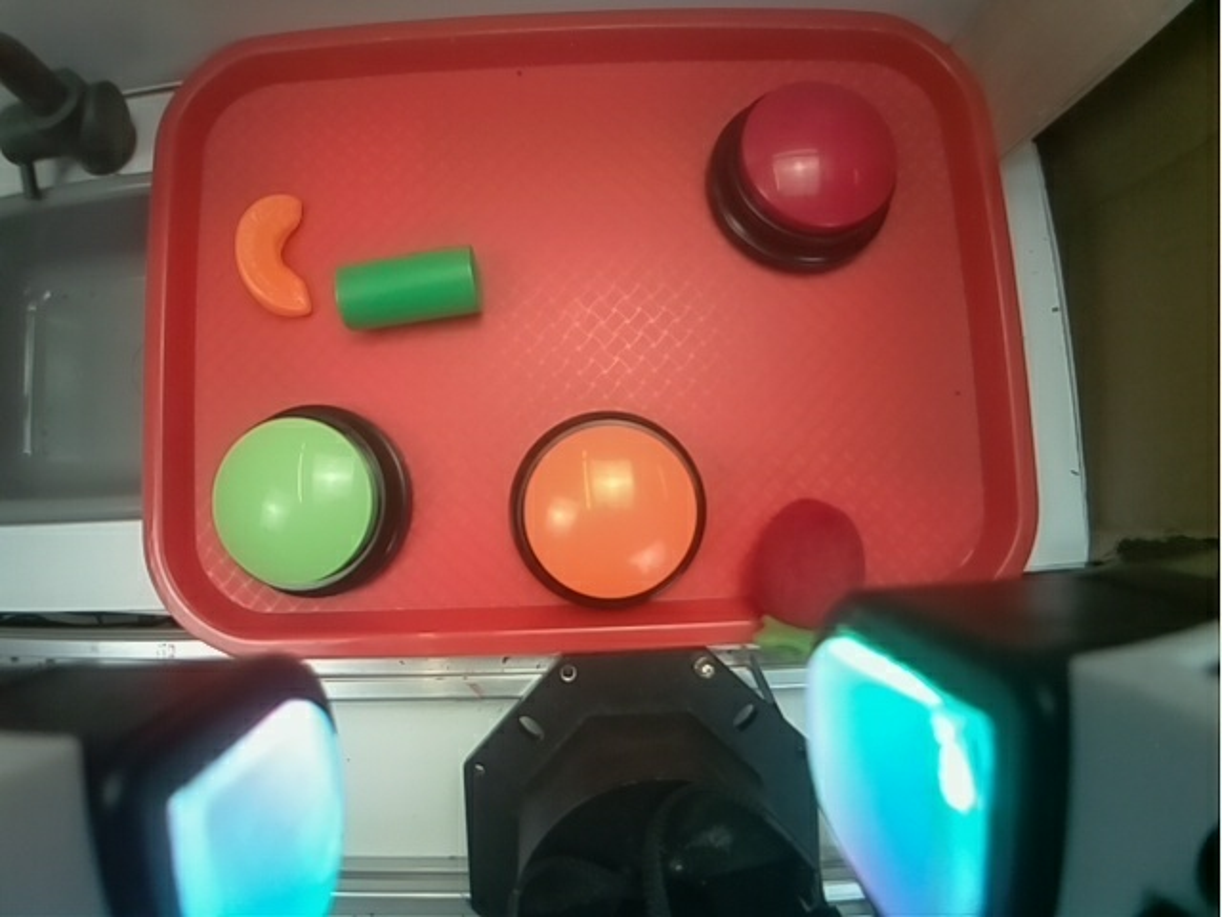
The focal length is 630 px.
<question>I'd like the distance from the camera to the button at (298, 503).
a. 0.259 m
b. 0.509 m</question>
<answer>a. 0.259 m</answer>
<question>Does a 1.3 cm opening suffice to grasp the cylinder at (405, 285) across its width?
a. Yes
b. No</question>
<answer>b. No</answer>
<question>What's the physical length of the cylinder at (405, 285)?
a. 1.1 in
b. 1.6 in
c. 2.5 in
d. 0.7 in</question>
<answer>c. 2.5 in</answer>
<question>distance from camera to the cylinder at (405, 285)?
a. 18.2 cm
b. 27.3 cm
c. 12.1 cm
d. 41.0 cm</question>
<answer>b. 27.3 cm</answer>
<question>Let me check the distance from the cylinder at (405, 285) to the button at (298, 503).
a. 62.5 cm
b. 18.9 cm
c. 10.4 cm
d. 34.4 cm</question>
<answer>c. 10.4 cm</answer>
